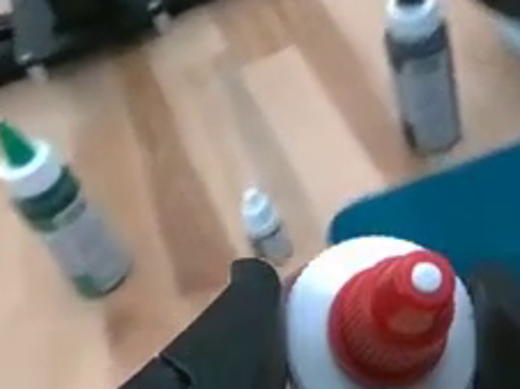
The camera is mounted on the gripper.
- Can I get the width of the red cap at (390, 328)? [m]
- 0.015 metres.
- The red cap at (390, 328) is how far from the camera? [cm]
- 8.7 centimetres.
